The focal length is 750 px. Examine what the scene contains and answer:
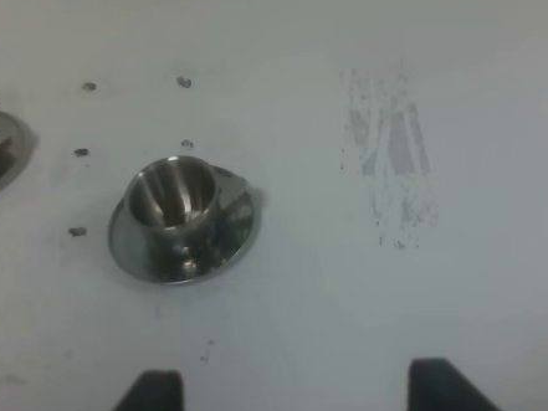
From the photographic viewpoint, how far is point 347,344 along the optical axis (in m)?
0.41

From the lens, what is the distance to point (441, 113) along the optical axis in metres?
0.50

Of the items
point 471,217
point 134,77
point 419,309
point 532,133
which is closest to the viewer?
point 419,309

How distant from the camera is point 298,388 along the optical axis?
392 mm

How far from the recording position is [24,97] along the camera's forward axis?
582 millimetres

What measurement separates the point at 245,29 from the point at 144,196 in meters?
0.20

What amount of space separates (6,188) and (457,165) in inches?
12.01

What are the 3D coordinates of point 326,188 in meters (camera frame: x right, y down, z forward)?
(0.033, -0.011, 0.478)

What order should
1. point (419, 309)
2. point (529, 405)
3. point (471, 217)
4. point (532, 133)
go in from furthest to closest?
point (532, 133), point (471, 217), point (419, 309), point (529, 405)

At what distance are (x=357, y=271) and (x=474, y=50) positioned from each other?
0.674 ft

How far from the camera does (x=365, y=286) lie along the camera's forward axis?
1.399 ft

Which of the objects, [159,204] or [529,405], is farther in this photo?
[159,204]

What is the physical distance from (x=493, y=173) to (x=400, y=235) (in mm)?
73

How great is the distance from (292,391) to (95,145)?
243 millimetres

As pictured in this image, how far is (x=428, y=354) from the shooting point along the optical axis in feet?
1.29

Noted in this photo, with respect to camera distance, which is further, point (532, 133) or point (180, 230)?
point (532, 133)

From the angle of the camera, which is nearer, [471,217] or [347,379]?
[347,379]

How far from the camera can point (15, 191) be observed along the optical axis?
0.52 metres

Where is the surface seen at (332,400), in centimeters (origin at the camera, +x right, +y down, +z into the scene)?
(3.0, 10.0, 38.6)

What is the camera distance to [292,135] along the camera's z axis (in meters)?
0.51

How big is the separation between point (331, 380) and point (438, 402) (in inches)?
11.82

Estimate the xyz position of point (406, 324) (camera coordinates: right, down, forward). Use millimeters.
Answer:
(72, 65, 407)

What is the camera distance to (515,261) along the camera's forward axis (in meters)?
0.42
